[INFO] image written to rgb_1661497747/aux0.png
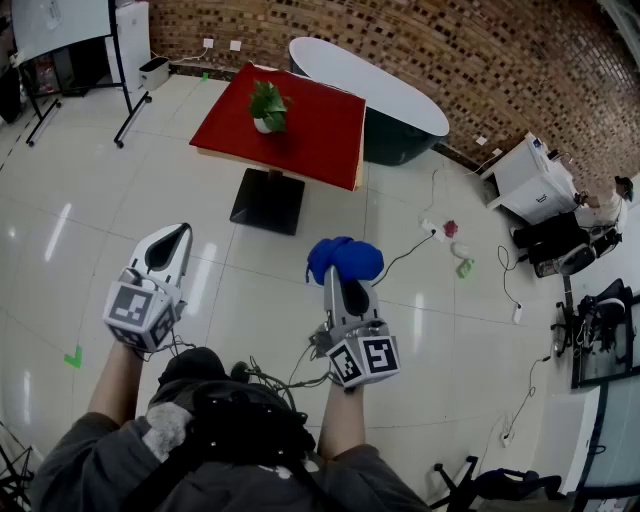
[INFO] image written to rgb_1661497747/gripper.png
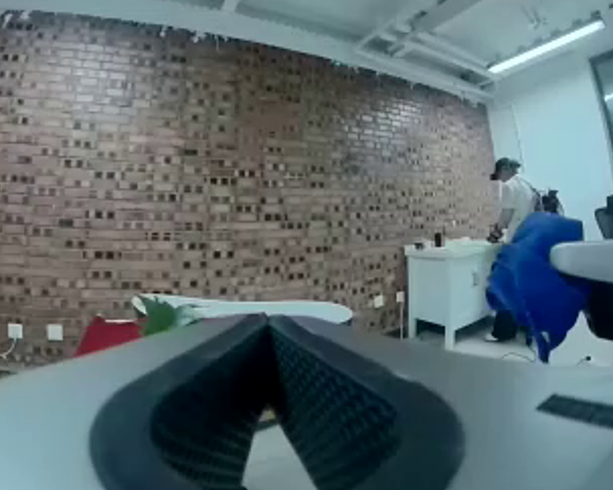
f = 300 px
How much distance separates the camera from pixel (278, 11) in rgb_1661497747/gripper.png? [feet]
It's about 8.2 ft away.
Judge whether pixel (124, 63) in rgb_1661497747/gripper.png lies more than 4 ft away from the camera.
Yes
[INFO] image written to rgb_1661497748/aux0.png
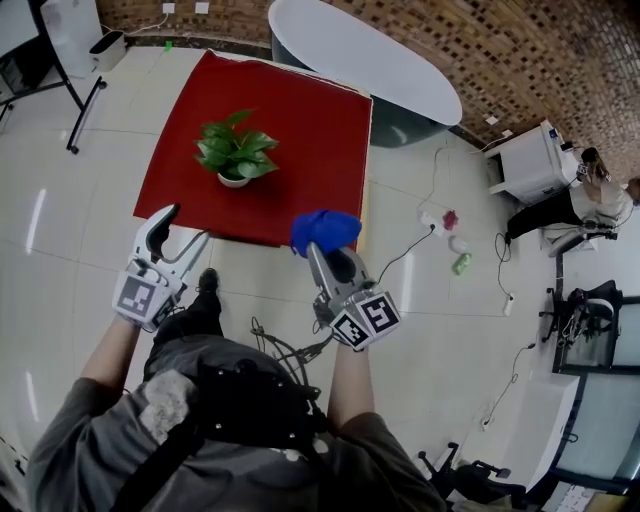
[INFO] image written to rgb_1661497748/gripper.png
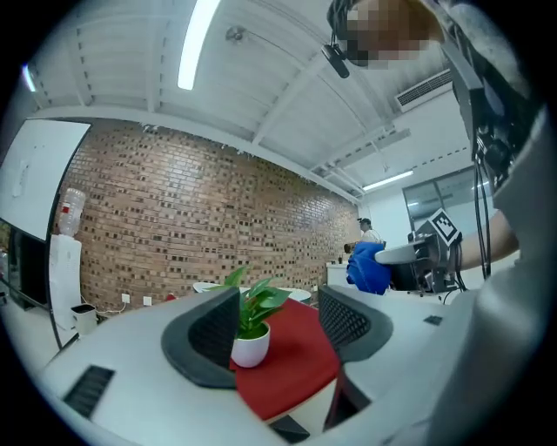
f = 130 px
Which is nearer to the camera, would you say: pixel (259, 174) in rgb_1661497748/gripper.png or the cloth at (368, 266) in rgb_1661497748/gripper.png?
The cloth at (368, 266) in rgb_1661497748/gripper.png is in front.
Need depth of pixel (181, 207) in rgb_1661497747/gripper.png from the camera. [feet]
Pixel (181, 207) in rgb_1661497747/gripper.png sits about 6.9 ft away.
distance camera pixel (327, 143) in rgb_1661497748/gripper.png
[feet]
Close to 8.3 ft.
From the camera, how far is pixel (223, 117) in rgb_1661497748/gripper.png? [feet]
Its depth is about 6.3 ft.
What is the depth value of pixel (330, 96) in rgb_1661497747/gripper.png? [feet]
It's roughly 8.8 ft from the lens.
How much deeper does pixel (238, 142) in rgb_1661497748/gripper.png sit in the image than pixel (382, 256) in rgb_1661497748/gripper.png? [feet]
My estimate is 6.2 ft.
